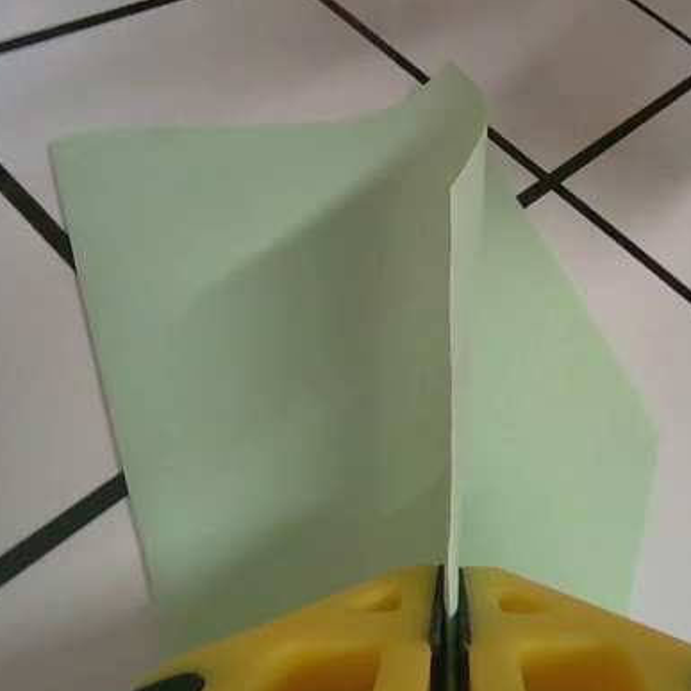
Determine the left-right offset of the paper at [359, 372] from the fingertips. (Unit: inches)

0.7 inches left.

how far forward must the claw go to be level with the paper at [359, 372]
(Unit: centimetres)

Still 4.6 centimetres.

